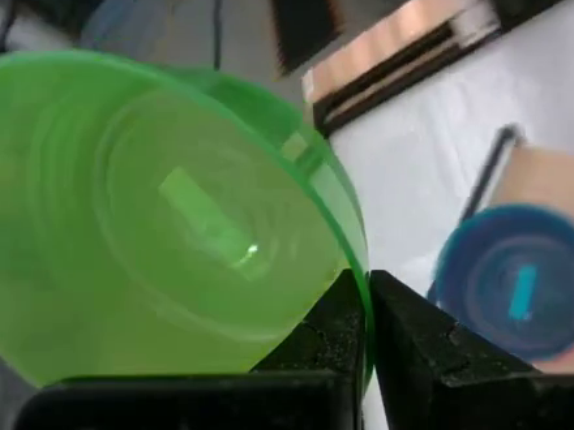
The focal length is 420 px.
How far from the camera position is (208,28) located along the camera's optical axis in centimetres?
331.3

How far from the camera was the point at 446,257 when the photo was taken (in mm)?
335

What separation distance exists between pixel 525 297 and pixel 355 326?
11.77 inches

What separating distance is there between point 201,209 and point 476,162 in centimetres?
50.1

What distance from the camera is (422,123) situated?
0.640 metres

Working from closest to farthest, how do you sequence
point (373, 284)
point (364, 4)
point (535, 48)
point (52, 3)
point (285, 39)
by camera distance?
point (373, 284) < point (535, 48) < point (364, 4) < point (285, 39) < point (52, 3)

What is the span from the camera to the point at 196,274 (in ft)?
0.525

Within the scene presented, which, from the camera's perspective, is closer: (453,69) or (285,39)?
(453,69)

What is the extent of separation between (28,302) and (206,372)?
0.202 feet

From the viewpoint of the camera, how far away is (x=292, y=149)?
0.319 feet

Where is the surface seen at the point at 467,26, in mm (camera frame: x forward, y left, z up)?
(614, -274, 286)

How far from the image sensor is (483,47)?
60.6 centimetres

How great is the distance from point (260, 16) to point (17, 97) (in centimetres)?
298.5

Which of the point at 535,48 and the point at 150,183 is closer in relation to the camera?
the point at 150,183

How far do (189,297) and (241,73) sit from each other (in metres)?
2.738

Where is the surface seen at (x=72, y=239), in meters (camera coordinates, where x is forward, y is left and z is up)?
(0.152, 0.073, -0.008)

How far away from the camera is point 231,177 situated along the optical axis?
0.144 meters

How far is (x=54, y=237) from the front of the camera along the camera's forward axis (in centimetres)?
14.8

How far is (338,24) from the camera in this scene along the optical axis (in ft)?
7.217

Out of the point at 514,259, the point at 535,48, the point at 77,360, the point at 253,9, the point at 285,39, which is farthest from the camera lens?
the point at 253,9

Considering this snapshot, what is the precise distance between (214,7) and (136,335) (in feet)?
11.932

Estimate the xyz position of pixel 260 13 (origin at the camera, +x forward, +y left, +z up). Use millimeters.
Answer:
(2820, 171, 1334)

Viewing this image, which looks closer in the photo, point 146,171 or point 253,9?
point 146,171
